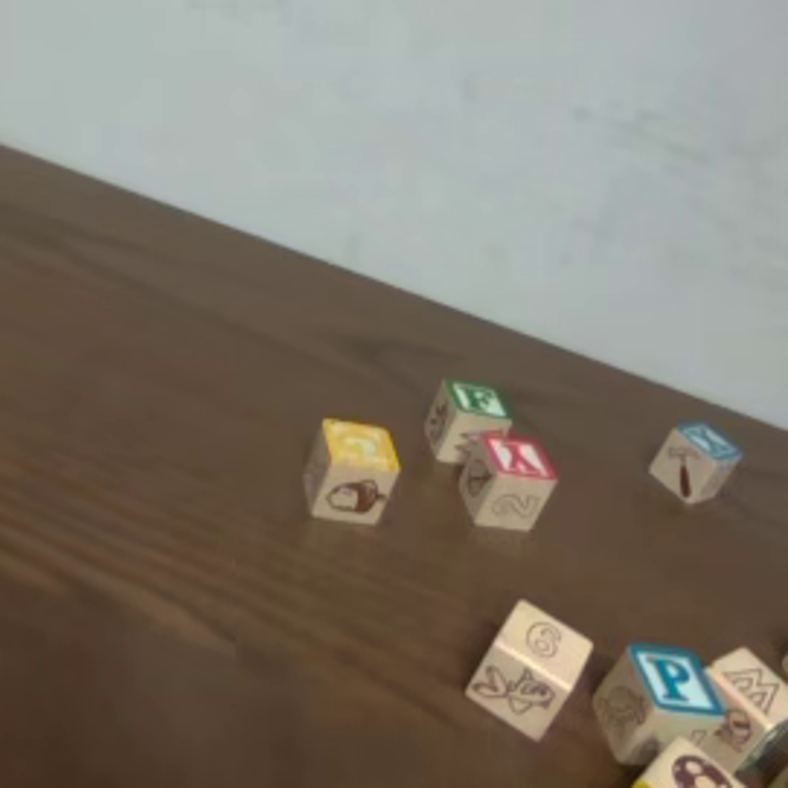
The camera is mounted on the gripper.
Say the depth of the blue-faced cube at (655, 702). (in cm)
32.1 cm
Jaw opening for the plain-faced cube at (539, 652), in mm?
28 mm
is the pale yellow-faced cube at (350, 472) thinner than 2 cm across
no
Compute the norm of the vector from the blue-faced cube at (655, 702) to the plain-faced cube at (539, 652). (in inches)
1.7 in
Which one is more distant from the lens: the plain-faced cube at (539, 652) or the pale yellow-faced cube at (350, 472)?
the pale yellow-faced cube
